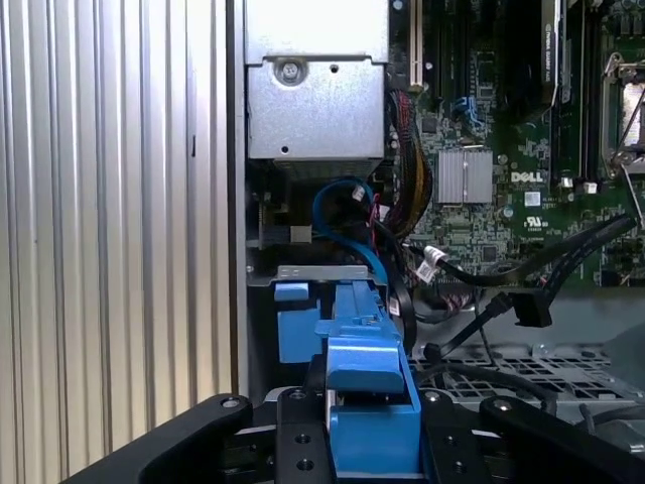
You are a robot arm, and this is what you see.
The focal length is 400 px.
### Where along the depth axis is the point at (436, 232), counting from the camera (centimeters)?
roughly 32.6 cm

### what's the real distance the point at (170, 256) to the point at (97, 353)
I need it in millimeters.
roughly 109 mm

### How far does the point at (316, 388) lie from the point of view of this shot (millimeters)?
roughly 119 mm

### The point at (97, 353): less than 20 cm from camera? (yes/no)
no

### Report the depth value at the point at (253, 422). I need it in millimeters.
roughly 109 mm

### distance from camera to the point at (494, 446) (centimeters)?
roughly 10.4 cm

